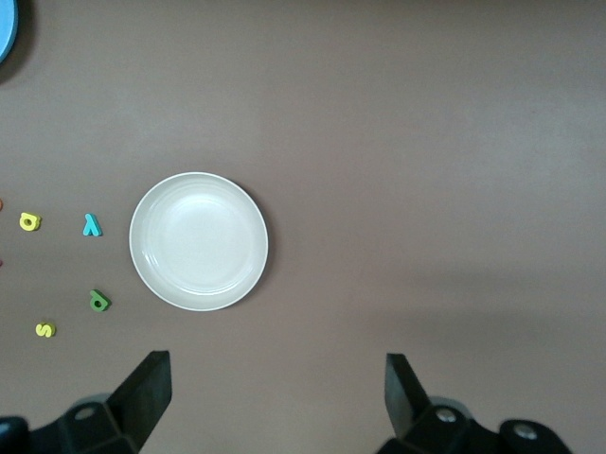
(1) Check whether the plate at 199,241 sits less than 750mm away from the jaw tips.
1. Yes
2. No
Solution: 1. Yes
